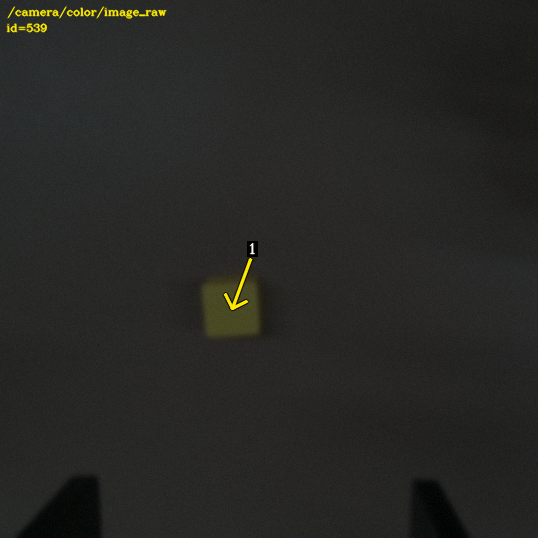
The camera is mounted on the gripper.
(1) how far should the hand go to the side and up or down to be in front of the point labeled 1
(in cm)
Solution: left by 4.3 centimeters / up by 1.5 centimeters
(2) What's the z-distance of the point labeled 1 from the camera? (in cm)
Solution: 48.2 centimeters
